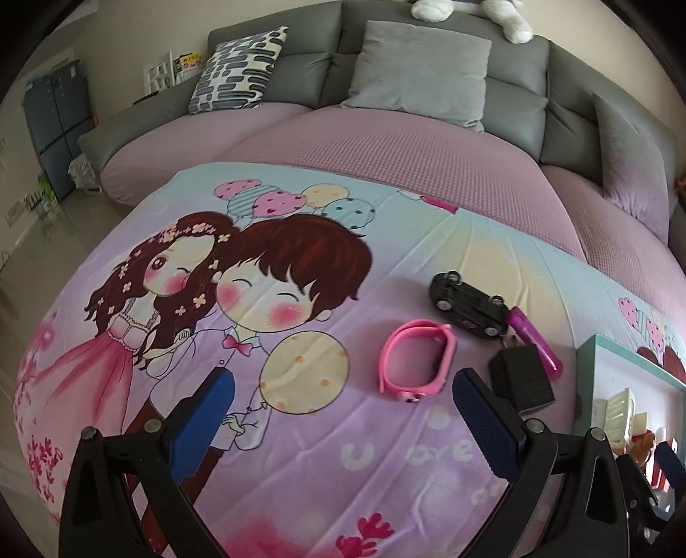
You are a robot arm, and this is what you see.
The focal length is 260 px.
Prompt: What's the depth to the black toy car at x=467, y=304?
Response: About 187 millimeters from the camera.

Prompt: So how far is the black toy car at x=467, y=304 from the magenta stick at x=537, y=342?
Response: I get 71 millimeters.

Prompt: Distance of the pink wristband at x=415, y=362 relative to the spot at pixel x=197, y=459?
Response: I'd say 155 millimeters.

